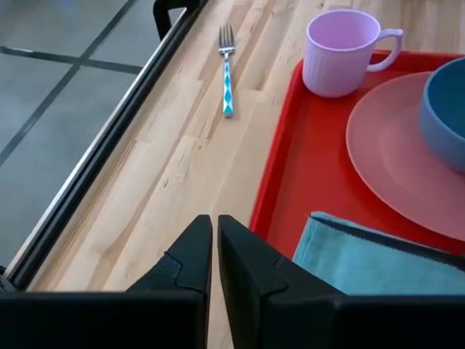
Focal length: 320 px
For the TCP to aim directly at the teal napkin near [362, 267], the required in-plane correction is 16.9 cm right and 14.2 cm down.
Right now, the pink plate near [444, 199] is 36.3 cm from the gripper tips.
Given the teal spiral handle and the red tray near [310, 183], the closer one to the gripper is the red tray.
Depth-wise, along the approach, the teal napkin lies in front of the fingers by 17.5 cm.
